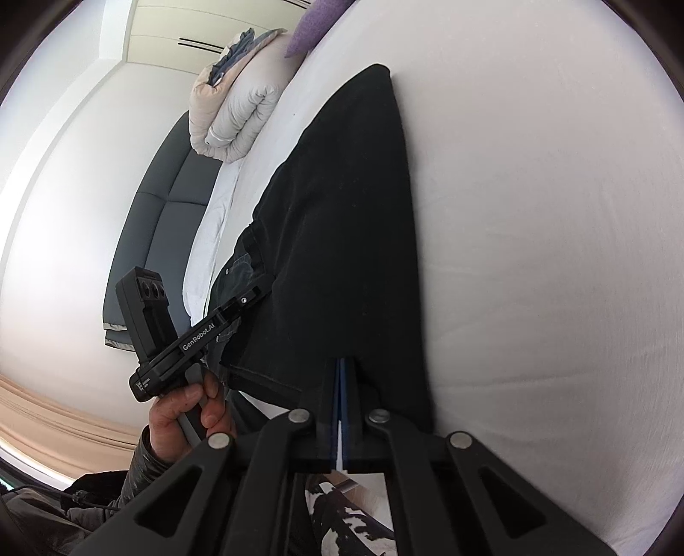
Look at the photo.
Depth comparison between the surface at (184, 123) and the surface at (384, 236): which is farther?
the surface at (184, 123)

What's the length of the vector from the surface at (190, 399) to the surface at (211, 274)?
about 102.8 centimetres

Report the point-to-point distance between the surface at (208, 117) and the surface at (184, 123).
about 102.7 centimetres

Along the viewing direction, how far away is the surface at (190, 399)?
about 20.2 centimetres

What is the direct line distance between the surface at (141, 141) and the surface at (316, 464)?
about 251.2 centimetres

Say the depth of the surface at (208, 117).
about 91.0 centimetres

Can you tell how far the surface at (211, 274) is from the camera?
about 110.0 centimetres

Say the depth of the surface at (141, 141).
about 141.0 centimetres

